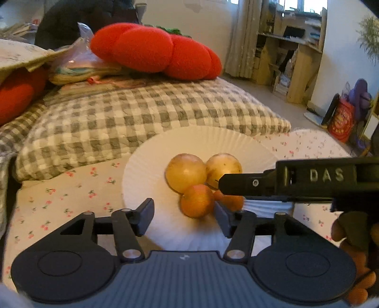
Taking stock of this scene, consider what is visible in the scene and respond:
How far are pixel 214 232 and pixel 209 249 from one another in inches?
1.13

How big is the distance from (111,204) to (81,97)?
0.24m

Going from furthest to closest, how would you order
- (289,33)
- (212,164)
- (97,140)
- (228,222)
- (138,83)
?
(289,33) > (138,83) > (97,140) > (212,164) > (228,222)

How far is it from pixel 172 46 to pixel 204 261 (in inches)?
15.46

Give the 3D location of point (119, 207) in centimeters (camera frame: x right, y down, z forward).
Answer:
(-8.4, 5.9, 21.5)

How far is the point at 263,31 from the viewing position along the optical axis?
5.762 ft

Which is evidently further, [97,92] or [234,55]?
[234,55]

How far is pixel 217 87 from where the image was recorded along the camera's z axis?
1.266 ft

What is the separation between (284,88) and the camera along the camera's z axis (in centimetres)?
161.4

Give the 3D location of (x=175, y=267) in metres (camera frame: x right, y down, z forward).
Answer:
(-0.003, 0.036, 0.053)

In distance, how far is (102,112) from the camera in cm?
27.0

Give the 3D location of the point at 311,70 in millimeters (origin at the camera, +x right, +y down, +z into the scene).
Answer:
(1453, -1043, 1395)

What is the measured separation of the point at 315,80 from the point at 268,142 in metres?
1.96

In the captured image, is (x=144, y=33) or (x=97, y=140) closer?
(x=97, y=140)

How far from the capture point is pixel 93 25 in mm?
624

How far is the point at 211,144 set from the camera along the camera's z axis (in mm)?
272

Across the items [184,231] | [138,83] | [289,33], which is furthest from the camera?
[289,33]

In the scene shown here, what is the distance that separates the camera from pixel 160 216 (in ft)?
0.60

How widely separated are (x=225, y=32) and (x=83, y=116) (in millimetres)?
2366

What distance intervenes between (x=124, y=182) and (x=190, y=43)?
0.35 metres

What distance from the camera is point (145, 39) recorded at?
29.7cm

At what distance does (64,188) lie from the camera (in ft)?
0.73
